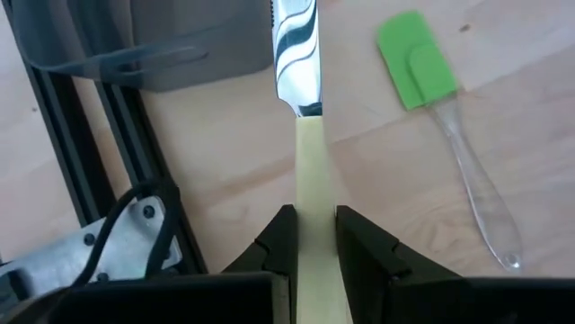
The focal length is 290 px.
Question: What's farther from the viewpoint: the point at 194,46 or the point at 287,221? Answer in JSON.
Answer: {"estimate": "point at 194,46"}

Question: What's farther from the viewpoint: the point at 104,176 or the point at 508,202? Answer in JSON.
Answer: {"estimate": "point at 104,176"}

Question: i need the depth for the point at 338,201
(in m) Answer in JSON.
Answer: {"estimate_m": 0.20}

